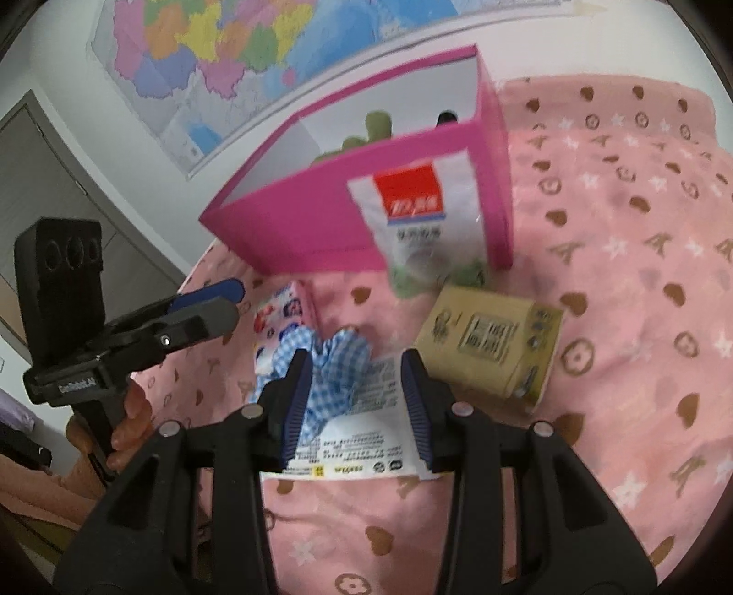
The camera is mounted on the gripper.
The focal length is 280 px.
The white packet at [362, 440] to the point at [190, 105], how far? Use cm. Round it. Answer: Approximately 70 cm.
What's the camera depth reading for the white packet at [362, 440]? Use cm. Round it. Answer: Approximately 14 cm.
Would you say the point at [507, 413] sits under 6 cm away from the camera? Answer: No.
